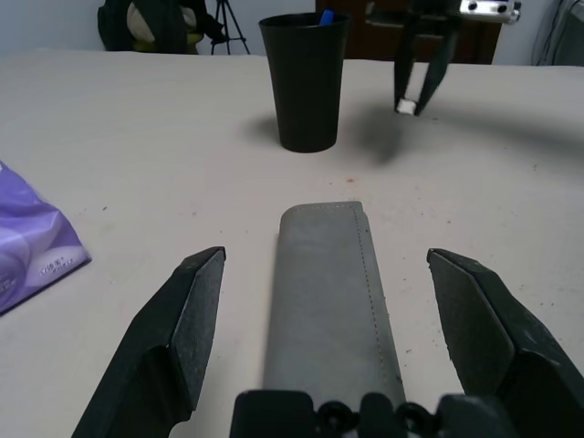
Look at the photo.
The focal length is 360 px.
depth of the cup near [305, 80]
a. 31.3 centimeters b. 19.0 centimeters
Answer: a
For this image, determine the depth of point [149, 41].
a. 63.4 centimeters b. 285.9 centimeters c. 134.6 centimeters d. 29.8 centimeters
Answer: c
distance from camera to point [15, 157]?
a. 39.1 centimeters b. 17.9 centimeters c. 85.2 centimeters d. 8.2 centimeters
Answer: a
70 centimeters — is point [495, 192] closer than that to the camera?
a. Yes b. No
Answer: a
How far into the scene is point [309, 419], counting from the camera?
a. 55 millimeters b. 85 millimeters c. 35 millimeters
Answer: a
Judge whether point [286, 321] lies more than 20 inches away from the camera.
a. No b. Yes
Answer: a
